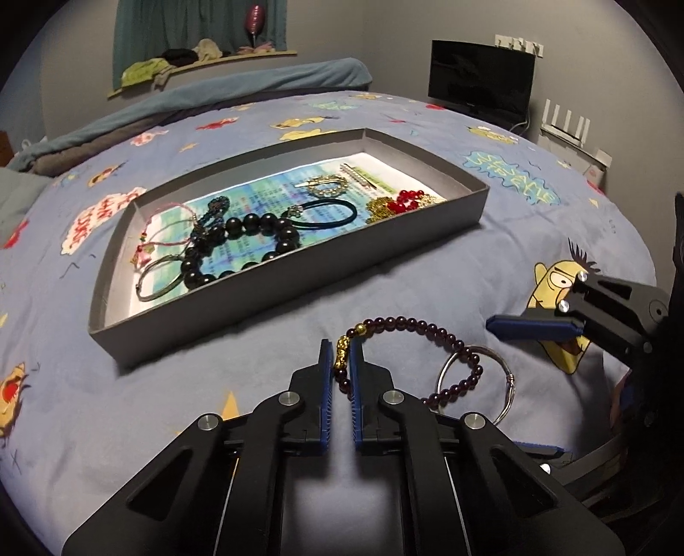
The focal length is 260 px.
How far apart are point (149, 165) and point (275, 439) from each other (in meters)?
0.552

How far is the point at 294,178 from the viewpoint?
0.869 feet

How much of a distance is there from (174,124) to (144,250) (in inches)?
35.10

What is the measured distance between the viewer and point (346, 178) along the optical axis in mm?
259

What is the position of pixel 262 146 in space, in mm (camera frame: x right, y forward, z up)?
(-126, 365, 216)

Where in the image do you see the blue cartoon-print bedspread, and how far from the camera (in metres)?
(535,240), 0.184 metres

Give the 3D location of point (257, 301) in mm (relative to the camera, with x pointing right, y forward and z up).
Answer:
(-45, 134, -10)

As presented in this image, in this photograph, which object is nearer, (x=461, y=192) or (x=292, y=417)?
(x=292, y=417)

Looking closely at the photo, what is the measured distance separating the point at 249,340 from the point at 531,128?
63.07 inches

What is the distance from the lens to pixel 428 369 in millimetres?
119

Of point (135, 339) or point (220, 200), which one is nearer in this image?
point (135, 339)

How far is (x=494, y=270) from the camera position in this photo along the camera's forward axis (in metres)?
0.160

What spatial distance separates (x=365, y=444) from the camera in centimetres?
6.6

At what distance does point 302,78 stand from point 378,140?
989mm

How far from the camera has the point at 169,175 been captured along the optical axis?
316mm

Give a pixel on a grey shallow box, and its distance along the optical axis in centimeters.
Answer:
[299, 282], 14.2 centimeters

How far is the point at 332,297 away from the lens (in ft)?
0.486

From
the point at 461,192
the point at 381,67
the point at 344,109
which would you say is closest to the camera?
the point at 461,192

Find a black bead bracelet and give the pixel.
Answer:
[244, 248]

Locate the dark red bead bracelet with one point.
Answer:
(428,327)

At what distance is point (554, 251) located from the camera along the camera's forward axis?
0.179 metres
